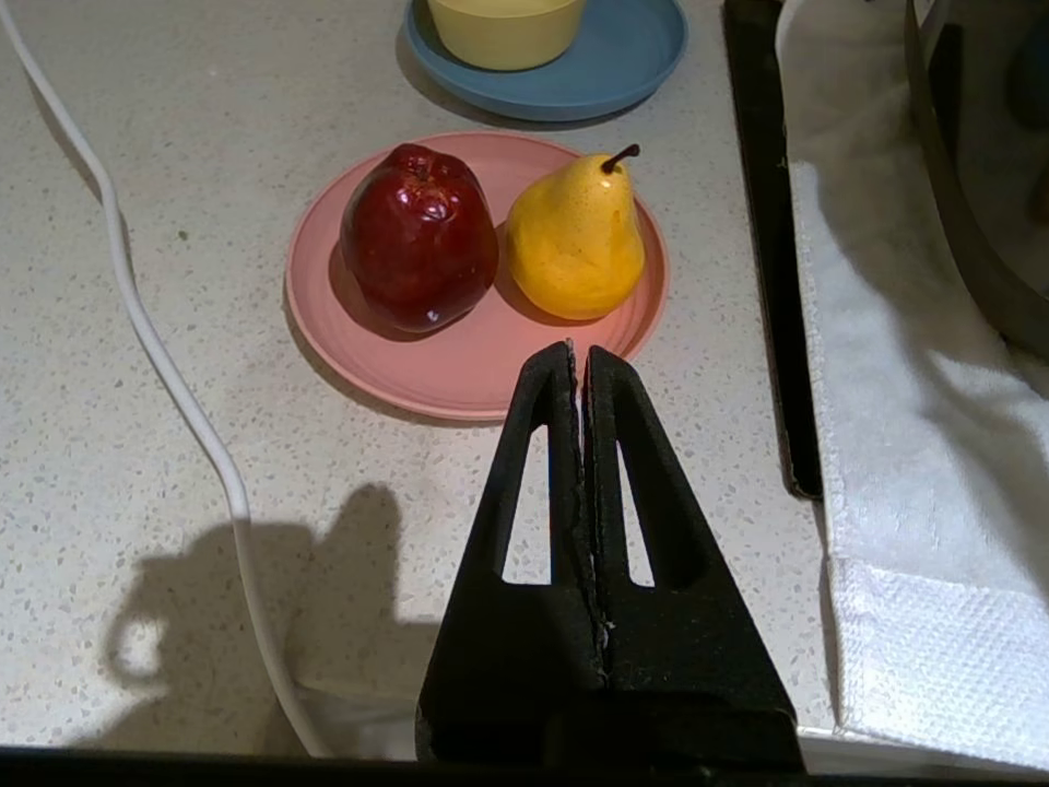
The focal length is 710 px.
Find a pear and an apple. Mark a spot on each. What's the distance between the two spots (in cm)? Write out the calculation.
Pear: pixel (574, 242), depth ≈ 32.4 cm
Apple: pixel (419, 244), depth ≈ 30.9 cm
Offset in the image plane ≈ 6.9 cm
Depth offset = 32.4 - 30.9 = 1.5 cm
Distance = √(offset in the image plane² + depth offset²) = √(6.9² + 1.5²) = 7.1 cm
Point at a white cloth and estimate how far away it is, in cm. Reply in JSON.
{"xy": [1011, 473], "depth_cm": 32.2}
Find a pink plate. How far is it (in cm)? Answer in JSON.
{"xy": [443, 373], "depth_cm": 34.0}
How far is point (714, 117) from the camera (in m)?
0.453
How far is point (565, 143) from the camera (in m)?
0.436
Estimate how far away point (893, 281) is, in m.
0.377
